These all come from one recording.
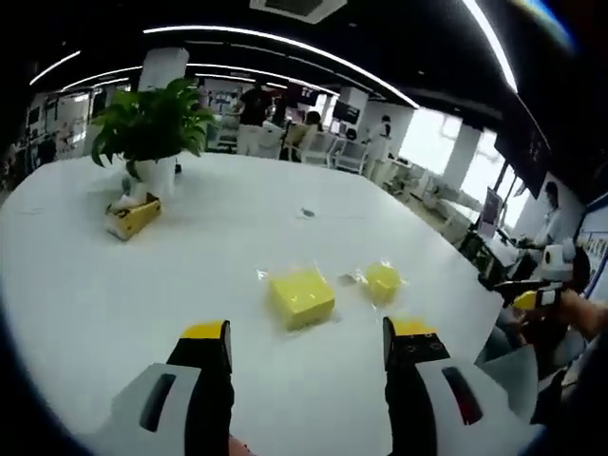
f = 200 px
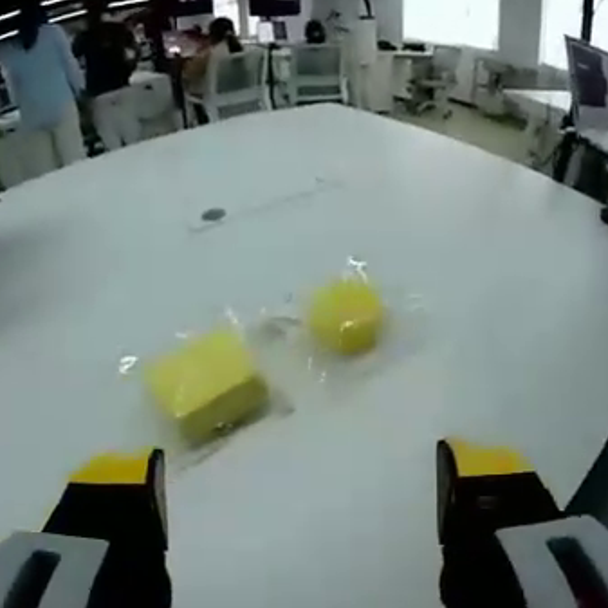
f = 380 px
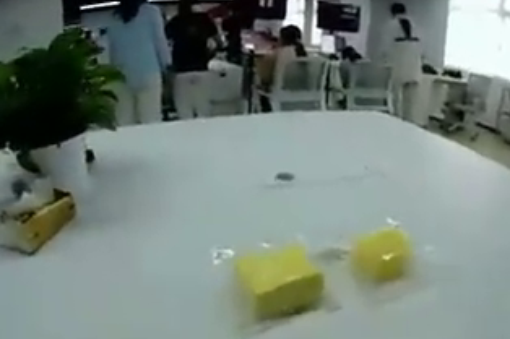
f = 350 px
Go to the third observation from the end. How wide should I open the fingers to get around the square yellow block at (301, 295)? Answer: Somewhere near 10 cm.
